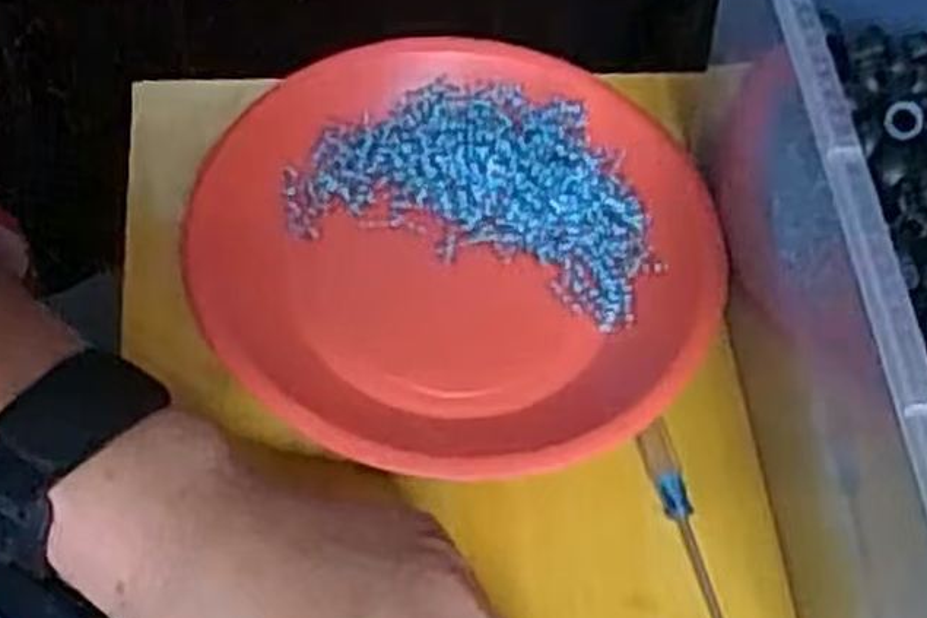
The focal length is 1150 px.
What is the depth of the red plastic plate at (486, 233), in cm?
44.7
